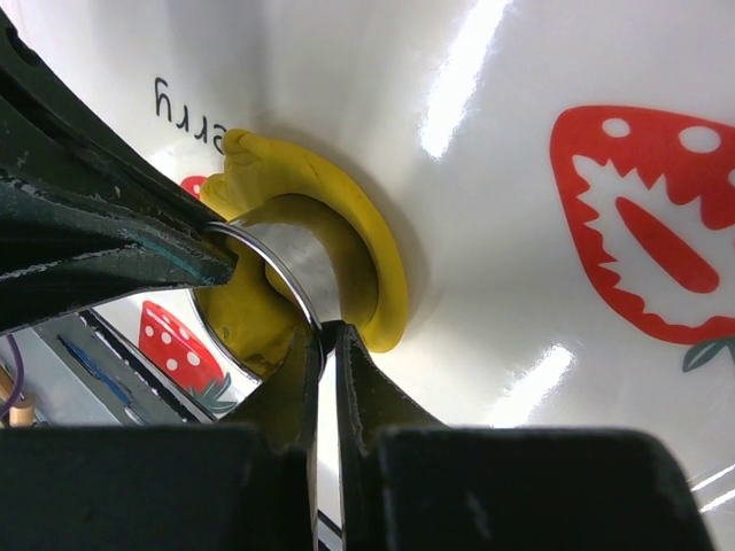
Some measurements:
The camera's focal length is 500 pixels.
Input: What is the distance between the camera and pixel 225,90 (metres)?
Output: Roughly 0.16 metres.
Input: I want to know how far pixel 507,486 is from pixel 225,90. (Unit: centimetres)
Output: Roughly 15 centimetres.
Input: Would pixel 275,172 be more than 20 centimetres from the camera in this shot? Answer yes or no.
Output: No.
